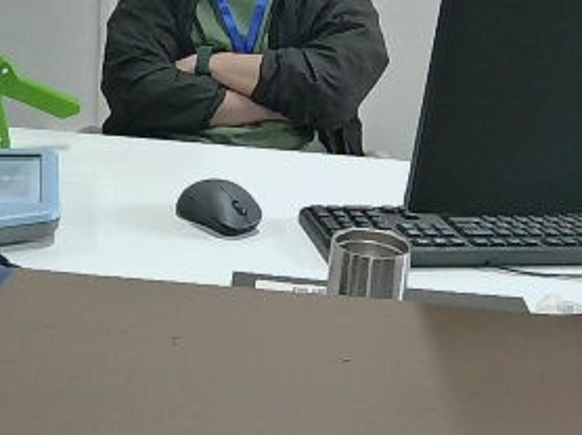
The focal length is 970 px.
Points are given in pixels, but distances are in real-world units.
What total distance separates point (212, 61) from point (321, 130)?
211 mm

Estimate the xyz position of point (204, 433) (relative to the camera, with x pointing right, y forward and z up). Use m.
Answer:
(-0.043, 0.482, -0.106)

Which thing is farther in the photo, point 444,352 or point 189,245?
point 189,245

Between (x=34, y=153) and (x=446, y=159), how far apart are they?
576 millimetres

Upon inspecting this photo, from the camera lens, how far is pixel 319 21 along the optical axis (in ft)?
5.05

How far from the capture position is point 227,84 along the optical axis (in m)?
1.50

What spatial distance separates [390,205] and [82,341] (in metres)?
0.59

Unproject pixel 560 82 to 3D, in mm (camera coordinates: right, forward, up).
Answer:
(196, 707, 99)

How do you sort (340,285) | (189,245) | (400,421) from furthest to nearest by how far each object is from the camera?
1. (189,245)
2. (340,285)
3. (400,421)

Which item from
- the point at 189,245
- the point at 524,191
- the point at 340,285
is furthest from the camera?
the point at 189,245

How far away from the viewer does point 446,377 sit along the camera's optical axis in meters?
0.56

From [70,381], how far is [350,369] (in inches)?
6.16

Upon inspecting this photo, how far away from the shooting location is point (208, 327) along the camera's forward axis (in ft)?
1.94

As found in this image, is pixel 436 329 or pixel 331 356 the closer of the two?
pixel 331 356

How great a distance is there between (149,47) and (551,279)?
0.77 metres

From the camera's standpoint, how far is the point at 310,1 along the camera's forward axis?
153.9cm

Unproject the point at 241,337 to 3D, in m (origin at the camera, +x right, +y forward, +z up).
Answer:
(-0.029, 0.580, -0.071)

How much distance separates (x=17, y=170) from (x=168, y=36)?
528mm

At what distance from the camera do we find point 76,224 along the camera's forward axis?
3.293 ft

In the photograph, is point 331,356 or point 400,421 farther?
point 331,356

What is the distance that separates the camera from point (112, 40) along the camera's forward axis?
4.900 feet

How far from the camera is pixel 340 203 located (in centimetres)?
114.5

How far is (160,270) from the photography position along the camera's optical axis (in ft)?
3.01
